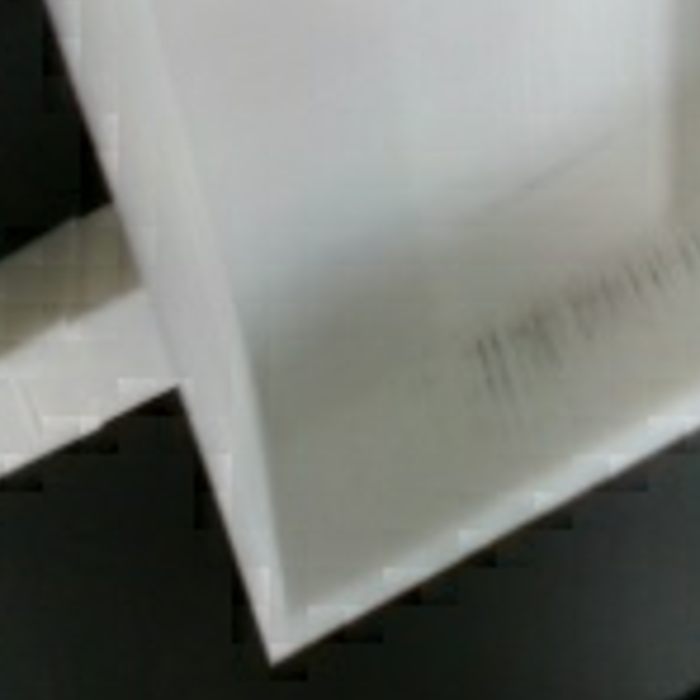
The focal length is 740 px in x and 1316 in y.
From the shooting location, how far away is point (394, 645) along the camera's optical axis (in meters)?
0.311

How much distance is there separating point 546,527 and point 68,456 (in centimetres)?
18.1

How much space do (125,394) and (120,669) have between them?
10.2cm

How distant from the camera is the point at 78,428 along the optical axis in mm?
212

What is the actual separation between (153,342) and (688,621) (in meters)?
0.258

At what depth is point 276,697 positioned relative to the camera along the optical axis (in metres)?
0.311

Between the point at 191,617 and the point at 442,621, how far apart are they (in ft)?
0.336

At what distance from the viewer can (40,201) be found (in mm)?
220

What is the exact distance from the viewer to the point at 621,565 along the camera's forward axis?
317mm

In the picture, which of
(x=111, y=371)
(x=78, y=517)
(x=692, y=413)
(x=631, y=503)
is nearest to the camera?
(x=692, y=413)

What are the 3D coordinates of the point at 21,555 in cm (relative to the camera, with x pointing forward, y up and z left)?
(26.2, -4.0, 11.2)

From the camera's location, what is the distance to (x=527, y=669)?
0.332m

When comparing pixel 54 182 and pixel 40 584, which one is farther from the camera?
pixel 40 584

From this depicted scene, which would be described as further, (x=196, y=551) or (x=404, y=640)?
(x=404, y=640)

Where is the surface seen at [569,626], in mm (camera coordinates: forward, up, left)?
(326, -69, -98)

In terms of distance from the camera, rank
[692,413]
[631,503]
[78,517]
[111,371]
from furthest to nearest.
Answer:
1. [631,503]
2. [78,517]
3. [111,371]
4. [692,413]

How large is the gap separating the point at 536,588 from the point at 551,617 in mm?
14

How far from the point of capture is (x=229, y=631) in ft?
0.958

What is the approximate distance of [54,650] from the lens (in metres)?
0.280

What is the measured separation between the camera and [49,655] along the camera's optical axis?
281mm

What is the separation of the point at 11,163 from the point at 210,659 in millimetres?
133

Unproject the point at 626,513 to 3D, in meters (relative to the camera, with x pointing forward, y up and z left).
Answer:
(0.306, -0.038, -0.116)

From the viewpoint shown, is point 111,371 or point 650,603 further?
point 650,603
